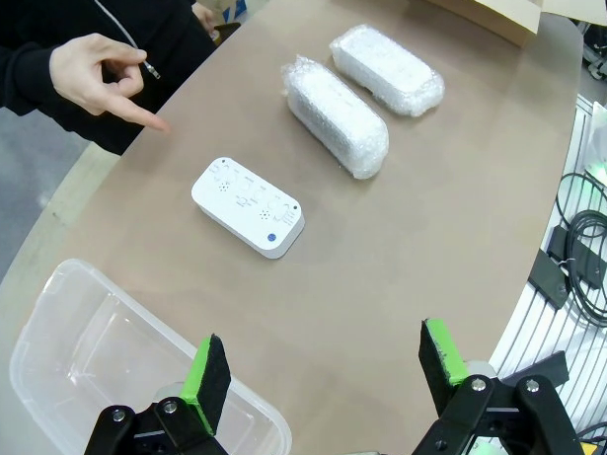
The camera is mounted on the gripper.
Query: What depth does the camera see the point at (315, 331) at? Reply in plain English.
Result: It's roughly 41.4 cm from the lens.
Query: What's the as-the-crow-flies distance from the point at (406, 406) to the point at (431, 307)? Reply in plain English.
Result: Roughly 12.5 cm in a straight line.
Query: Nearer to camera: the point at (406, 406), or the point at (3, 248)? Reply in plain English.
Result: The closer one is the point at (406, 406).
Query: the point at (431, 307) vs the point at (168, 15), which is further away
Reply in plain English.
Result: My answer is the point at (168, 15).
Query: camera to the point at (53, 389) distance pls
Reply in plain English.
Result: Maybe 35.8 cm.
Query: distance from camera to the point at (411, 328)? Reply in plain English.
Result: The depth is 40.8 cm.
